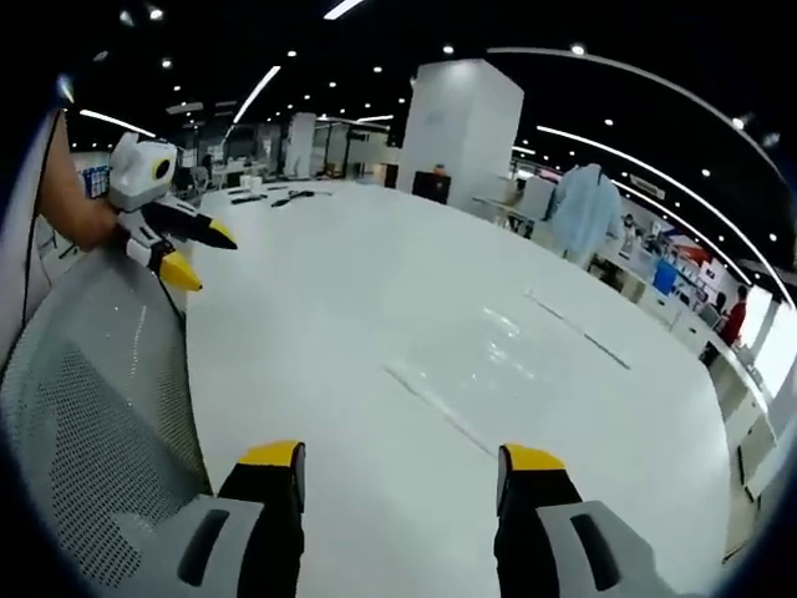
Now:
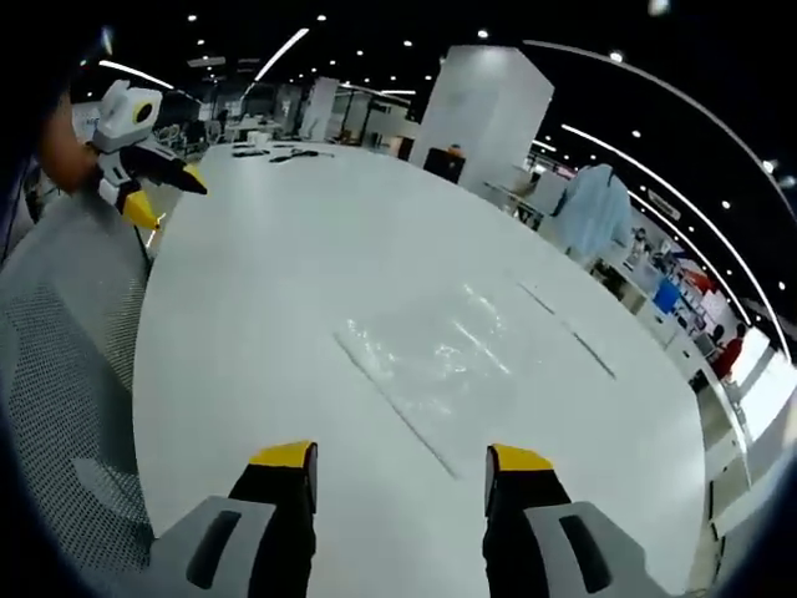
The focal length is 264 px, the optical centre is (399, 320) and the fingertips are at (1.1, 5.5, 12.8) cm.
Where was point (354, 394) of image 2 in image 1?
[415, 418]
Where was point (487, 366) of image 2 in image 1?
[516, 377]
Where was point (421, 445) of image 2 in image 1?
[478, 451]
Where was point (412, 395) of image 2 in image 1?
[462, 410]
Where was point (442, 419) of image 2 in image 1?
[490, 426]
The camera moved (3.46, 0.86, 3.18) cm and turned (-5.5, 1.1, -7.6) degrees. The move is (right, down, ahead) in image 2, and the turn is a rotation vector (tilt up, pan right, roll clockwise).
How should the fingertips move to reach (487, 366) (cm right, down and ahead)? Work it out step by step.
Same point in image 1: (516, 377)
Lens distortion: too large to triangulate
Depth ≈ 26.5 cm
Right of the camera ≈ 9.3 cm
Down from the camera ≈ 5.0 cm
From the fingertips = (right, down, depth) - fingertips = (9.3, 5.0, 26.5) - (1.1, 5.5, 12.8) = (8.2, -0.5, 13.7) cm
Between the fingers? no
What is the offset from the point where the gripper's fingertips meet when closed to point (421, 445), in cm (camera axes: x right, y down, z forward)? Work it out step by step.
Same point in image 1: (478, 451)
Lens distortion: too large to triangulate
Depth ≈ 18.0 cm
Right of the camera ≈ 1.7 cm
Down from the camera ≈ 9.3 cm
From the fingertips = (right, down, depth) - fingertips = (1.7, 9.3, 18.0) - (1.1, 5.5, 12.8) = (0.6, 3.8, 5.2) cm
Between the fingers? no
